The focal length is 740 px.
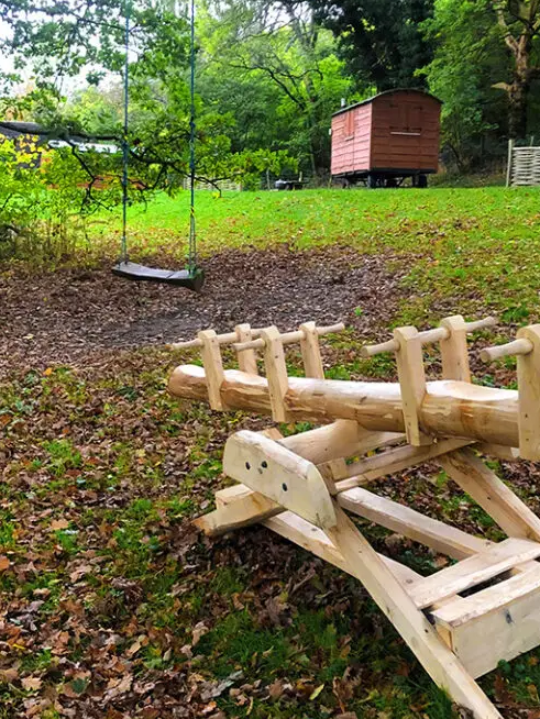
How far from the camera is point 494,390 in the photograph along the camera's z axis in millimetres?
3188

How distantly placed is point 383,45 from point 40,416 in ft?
92.4

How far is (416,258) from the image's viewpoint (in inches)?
488

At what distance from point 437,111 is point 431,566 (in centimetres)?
2441

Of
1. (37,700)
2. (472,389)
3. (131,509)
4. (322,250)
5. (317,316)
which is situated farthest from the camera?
(322,250)

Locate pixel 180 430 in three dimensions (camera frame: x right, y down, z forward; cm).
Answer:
(-84, 68, 706)

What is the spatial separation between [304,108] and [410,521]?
3853 centimetres

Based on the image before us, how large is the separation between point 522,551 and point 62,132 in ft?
35.9

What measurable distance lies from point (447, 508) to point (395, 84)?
2918 cm

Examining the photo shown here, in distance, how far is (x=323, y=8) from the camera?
31.0 metres

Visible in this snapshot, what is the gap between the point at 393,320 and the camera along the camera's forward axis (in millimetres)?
9393

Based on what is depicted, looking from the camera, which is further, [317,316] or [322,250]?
[322,250]

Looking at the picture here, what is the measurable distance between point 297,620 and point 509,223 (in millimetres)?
11417

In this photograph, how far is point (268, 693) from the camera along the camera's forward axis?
145 inches

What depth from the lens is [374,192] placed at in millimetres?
22409

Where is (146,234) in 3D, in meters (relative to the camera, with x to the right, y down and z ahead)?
(-3.14, -3.20, 19.33)

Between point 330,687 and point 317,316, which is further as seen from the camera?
point 317,316

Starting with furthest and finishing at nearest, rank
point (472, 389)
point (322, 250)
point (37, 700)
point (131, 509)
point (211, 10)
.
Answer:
1. point (211, 10)
2. point (322, 250)
3. point (131, 509)
4. point (37, 700)
5. point (472, 389)

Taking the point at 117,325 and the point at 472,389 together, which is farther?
the point at 117,325

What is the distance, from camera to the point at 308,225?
1773cm

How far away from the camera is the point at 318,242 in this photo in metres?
15.6

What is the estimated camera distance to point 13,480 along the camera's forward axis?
635cm

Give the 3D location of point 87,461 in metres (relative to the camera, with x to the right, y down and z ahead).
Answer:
(-1.61, 0.91, 6.64)
